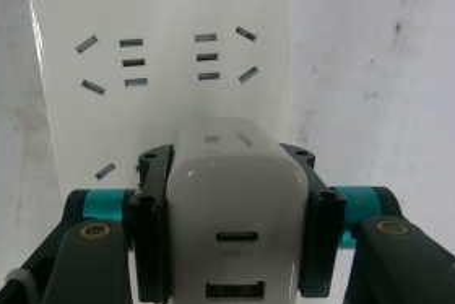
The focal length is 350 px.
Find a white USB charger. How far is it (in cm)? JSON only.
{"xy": [233, 244], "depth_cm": 8.0}
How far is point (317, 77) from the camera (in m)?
0.160
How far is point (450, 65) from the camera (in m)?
0.170
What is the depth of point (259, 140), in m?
0.088
